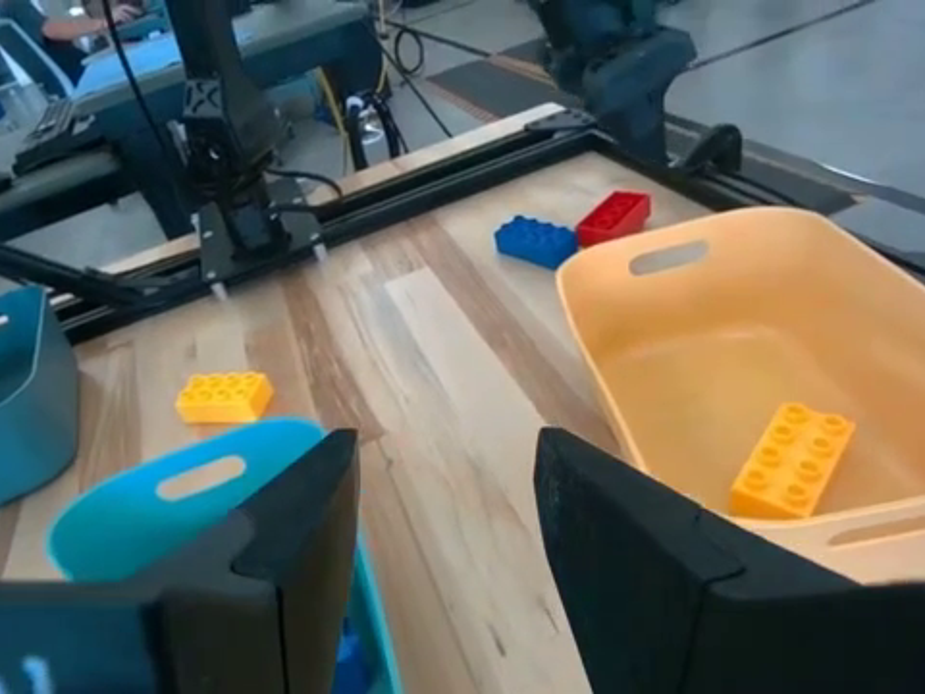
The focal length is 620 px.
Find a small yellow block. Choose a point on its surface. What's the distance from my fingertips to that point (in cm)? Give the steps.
Where the fingertips would meet: pixel (451, 459), depth ≈ 10.9 cm
Small yellow block: pixel (224, 398), depth ≈ 44.6 cm
Forward = object depth - fingertip depth = 44.6 - 10.9 = 33.7 cm
Right of the fingertips ≈ -13.0 cm
Down from the fingertips ≈ 1.3 cm
Distance = √(forward² + right² + down²) = √(33.7² + (-13.0)² + 1.3²) = 36.1 cm
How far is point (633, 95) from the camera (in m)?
0.372
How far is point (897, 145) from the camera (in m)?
2.177
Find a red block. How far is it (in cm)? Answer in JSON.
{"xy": [619, 214], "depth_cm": 50.6}
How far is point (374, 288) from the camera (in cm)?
55.4
